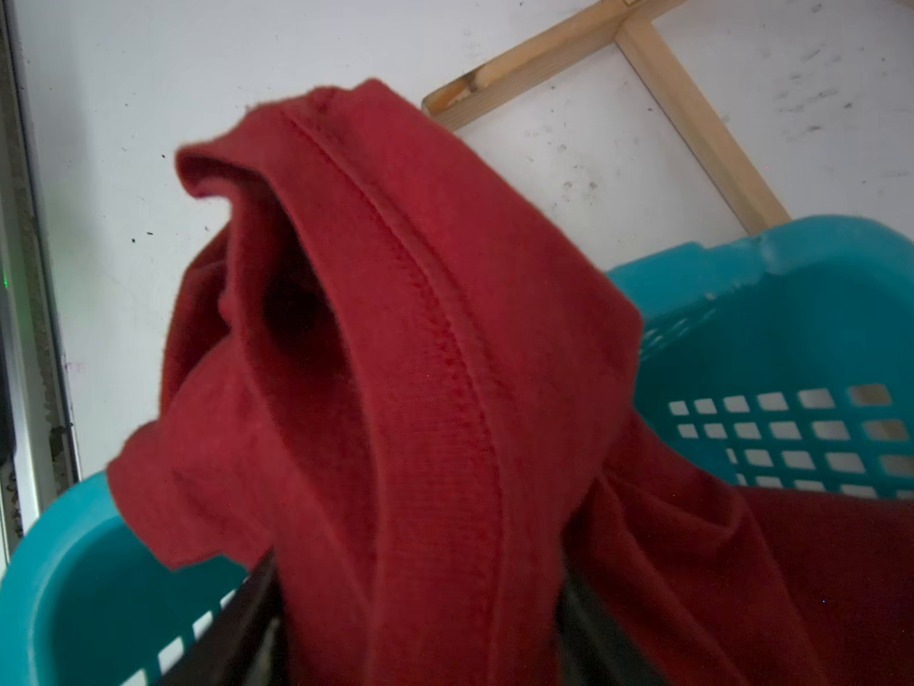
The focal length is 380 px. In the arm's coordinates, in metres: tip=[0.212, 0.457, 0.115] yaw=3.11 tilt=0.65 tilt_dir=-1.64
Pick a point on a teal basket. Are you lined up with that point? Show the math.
Teal basket: at (796, 384)
Going straight down, the gripper lands at: (405, 487)
Gap right in the picture ~ 0.137 m
Gap up in the picture ~ 0.044 m
Picture right, in the arm's axes = (cos(yaw), sin(yaw)) = (cos(3.11), sin(3.11)) = (-1.000, 0.032)
Picture up, in the arm's axes = (-sin(yaw), cos(yaw)) = (-0.032, -1.000)
Move = gap right * picture right + gap up * picture up = 0.137 * (-1.000, 0.032) + 0.044 * (-0.032, -1.000) = (-0.138, -0.040) m
Goal = tip + move = (0.212, 0.457) + (-0.138, -0.040) = (0.074, 0.417) m
Length of the move = sqrt((-0.138)**2 + (-0.040)**2) = 0.144 m
Lined up (within 0.02 m)? 0.144 >= 0.02, so no
